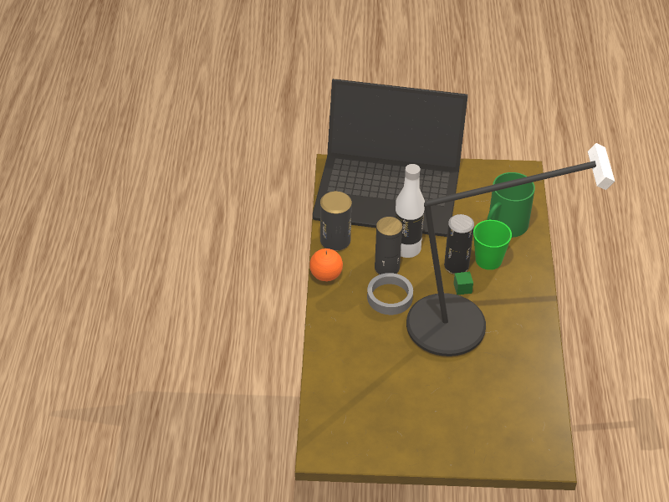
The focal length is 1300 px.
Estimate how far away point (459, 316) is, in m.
2.645
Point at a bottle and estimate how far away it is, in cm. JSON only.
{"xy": [411, 212], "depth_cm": 268.3}
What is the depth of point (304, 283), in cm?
354.8
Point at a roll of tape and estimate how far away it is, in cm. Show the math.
Position in the image: (390, 280)
Edge pixels: (367, 293), (412, 293)
Span in the image = 412 − 367 = 45 px
True span ≈ 9.3 cm
Depth = focal length × true span ÷ span in the image = 1300 × 9.3 ÷ 45 = 268.7 cm
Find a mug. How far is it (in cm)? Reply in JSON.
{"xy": [513, 203], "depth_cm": 275.1}
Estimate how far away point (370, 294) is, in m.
2.677
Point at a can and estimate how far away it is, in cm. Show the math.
Position in the image: (388, 245)
Edge pixels: (375, 244), (400, 246)
Span in the image = √((400 − 375)² + (246 − 244)²) = 25 px
True span ≈ 5.2 cm
Depth = focal length × true span ÷ span in the image = 1300 × 5.2 ÷ 25 = 270.4 cm
